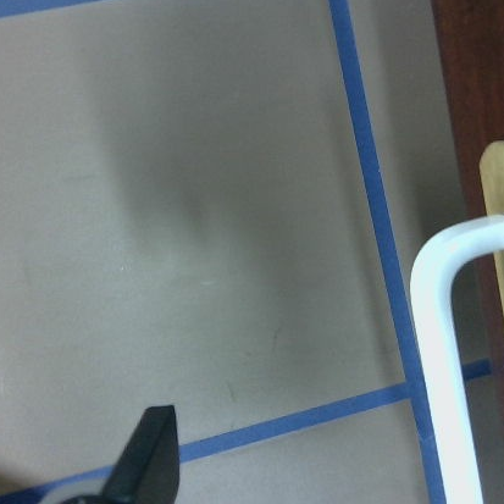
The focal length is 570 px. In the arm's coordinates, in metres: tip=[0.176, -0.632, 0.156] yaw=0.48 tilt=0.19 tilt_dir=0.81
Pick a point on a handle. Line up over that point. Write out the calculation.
Handle: at (475, 238)
Going straight down, the gripper lands at: (277, 304)
Error right in the image ~ 0.048 m
Error up in the image ~ 0.047 m
Image right, in the arm's axes = (cos(yaw), sin(yaw)) = (cos(0.48), sin(0.48)) = (0.887, 0.462)
Image up, in the arm's axes = (-sin(yaw), cos(yaw)) = (-0.462, 0.887)
Move = error right * image right + error up * image up = 0.048 * (0.887, 0.462) + 0.047 * (-0.462, 0.887) = (0.021, 0.064) m
Target = tip + move = (0.176, -0.632) + (0.021, 0.064) = (0.197, -0.568) m
Distance to move = sqrt(0.021**2 + 0.064**2) = 0.067 m
Lined up before the move (within 0.02 m)? 0.067 >= 0.02, so no
